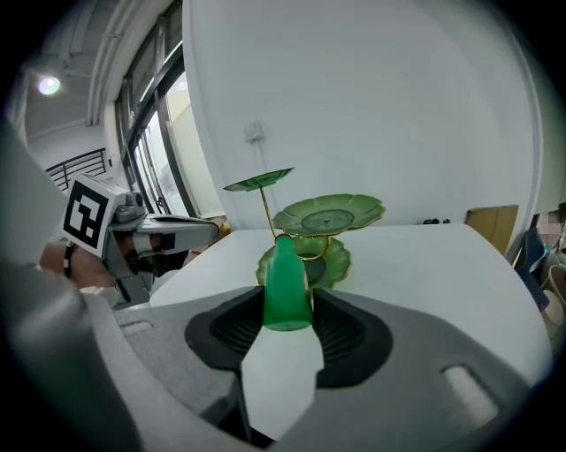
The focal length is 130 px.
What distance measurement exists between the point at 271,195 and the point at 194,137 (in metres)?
1.117

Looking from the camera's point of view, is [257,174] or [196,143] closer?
[257,174]

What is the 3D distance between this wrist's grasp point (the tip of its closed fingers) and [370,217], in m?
0.165

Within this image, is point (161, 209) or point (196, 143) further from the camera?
point (161, 209)

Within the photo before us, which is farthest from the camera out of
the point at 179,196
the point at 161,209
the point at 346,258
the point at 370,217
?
the point at 161,209

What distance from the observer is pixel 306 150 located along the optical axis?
1.780ft

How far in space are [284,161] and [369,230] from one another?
47.2 cm

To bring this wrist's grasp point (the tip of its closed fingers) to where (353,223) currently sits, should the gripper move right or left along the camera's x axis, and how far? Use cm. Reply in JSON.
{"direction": "right", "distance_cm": 11.5}

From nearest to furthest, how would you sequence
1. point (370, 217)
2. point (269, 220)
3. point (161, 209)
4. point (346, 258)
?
point (370, 217)
point (346, 258)
point (269, 220)
point (161, 209)

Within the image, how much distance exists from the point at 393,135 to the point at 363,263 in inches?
20.40

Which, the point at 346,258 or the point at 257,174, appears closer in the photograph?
the point at 346,258

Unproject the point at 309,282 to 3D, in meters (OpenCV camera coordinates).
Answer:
(0.054, 0.145, 0.301)

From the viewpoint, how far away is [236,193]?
76.1cm

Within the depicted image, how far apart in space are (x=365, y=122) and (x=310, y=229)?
53.0 cm

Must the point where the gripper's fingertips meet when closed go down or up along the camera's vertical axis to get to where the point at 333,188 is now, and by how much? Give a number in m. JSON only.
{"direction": "up", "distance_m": 0.208}

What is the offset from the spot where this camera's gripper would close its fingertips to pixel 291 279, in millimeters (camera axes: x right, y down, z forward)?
(11, -5, 0)

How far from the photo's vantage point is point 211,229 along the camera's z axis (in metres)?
0.166

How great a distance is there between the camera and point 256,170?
0.663 metres

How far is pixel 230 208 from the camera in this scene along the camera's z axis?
81.3 centimetres

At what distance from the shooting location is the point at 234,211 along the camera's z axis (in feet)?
2.669

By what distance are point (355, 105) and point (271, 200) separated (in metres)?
0.595

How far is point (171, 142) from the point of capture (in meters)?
1.117

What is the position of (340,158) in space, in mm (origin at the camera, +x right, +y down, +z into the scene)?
(230, -271, 511)

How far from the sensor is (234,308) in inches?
2.70

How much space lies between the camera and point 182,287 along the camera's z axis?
404 mm

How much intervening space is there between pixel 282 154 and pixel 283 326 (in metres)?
0.639

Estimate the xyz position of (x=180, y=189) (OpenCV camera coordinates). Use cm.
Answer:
(-123.7, -39.0, 130.8)
